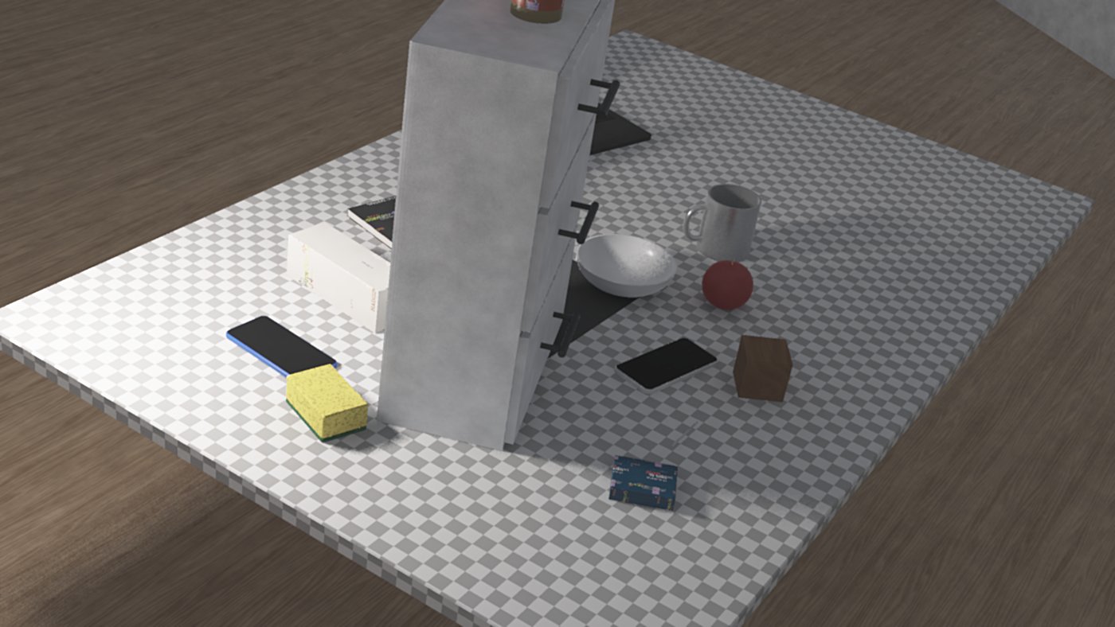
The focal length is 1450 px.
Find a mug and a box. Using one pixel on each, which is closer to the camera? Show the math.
Mug: pixel (725, 222), depth ≈ 227.9 cm
Box: pixel (643, 482), depth ≈ 177.0 cm
Comparison: 177.0 < 227.9
Closer: box
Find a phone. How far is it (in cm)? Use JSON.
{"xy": [666, 365], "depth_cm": 202.1}
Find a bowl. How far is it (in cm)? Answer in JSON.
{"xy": [625, 264], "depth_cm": 224.9}
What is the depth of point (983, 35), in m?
5.439
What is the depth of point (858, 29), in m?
5.298
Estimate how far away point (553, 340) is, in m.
2.020
